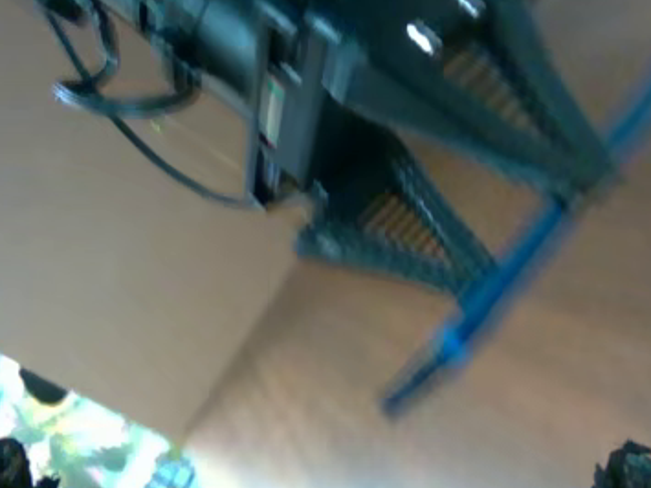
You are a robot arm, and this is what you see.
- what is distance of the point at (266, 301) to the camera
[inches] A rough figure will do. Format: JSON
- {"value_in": 37}
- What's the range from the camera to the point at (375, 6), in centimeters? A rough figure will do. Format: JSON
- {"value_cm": 15}
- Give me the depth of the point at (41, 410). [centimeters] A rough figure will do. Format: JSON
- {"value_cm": 243}
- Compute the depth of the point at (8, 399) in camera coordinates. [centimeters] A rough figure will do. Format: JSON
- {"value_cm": 239}
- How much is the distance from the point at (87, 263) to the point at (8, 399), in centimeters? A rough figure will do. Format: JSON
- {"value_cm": 193}
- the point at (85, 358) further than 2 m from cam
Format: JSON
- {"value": false}
